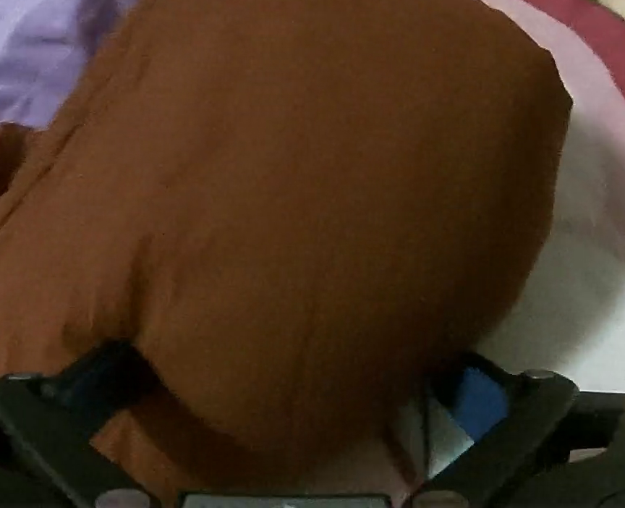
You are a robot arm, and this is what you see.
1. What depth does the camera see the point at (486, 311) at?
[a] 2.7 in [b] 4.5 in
b
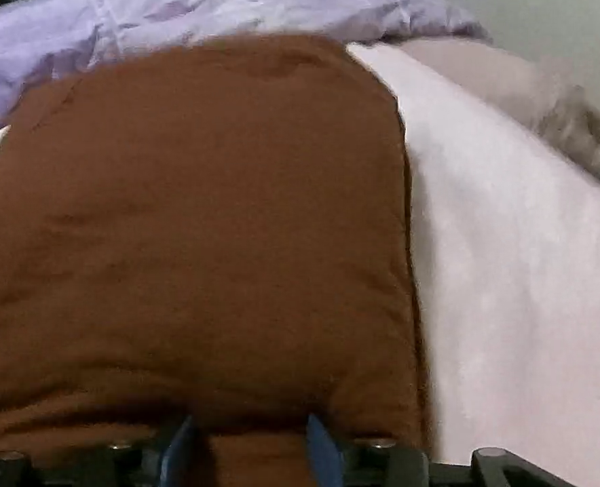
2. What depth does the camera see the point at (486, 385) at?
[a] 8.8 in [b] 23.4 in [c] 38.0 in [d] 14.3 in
a
